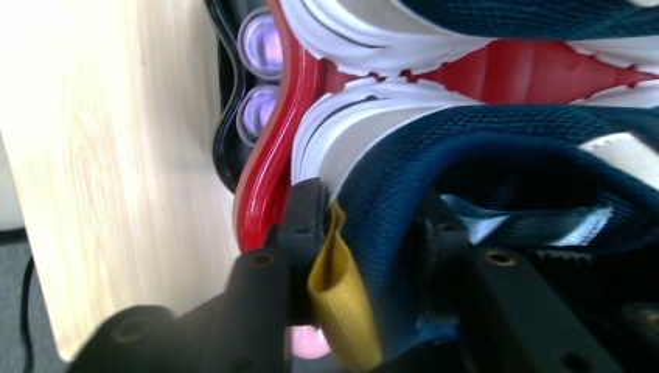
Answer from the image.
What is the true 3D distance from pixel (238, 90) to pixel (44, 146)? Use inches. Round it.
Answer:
Estimated: 10 inches.
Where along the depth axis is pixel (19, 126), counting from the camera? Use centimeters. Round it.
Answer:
Roughly 38 centimeters from the viewpoint.
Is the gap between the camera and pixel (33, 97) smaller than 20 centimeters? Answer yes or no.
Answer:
no
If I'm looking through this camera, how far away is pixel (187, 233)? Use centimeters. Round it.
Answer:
About 47 centimeters from the camera.
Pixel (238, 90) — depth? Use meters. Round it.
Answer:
It's 0.34 meters away.
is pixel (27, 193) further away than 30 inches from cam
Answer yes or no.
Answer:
no
